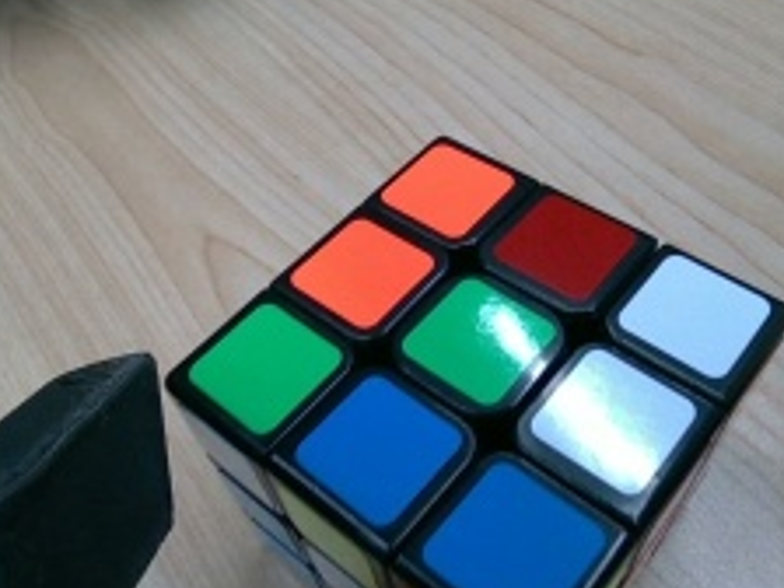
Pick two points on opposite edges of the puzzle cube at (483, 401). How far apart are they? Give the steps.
Real size ~ 5.6 cm
Endpoints: (295, 263), (659, 530)
Size in pixels = sqrt((659 - 295)**2 + (530 - 263)**2) = 451 px
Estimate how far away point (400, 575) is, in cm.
7.9
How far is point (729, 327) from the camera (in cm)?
9.1
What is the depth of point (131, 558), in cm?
8.3
